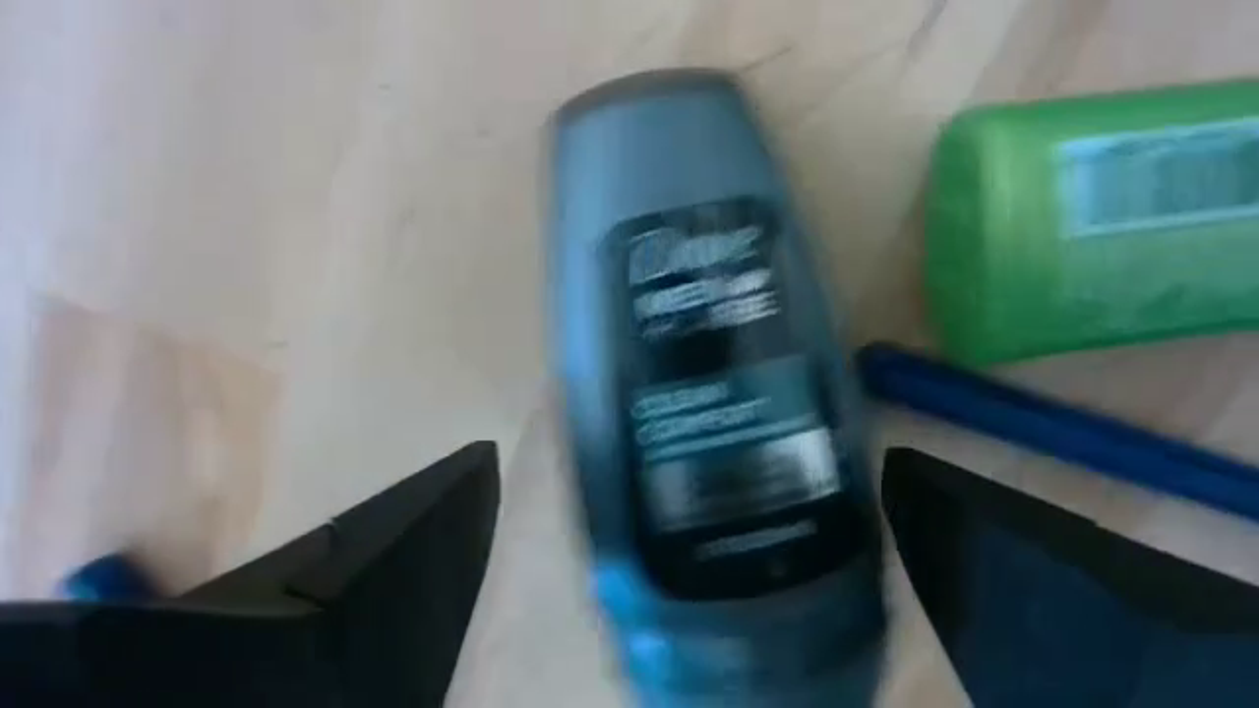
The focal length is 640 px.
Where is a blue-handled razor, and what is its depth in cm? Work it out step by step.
Position in the image: (1065, 425)
Opposite edges: (1052, 455), (1069, 403)
Apparent size = √((1069 − 1052)² + (455 − 403)²) = 55 px
Physical size ≈ 1.4 cm
Distance = focal length × physical size ÷ apparent size = 640 × 1.4 ÷ 55 = 16.3 cm
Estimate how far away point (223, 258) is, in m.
0.140
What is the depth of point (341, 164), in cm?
13.6
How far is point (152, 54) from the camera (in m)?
0.127
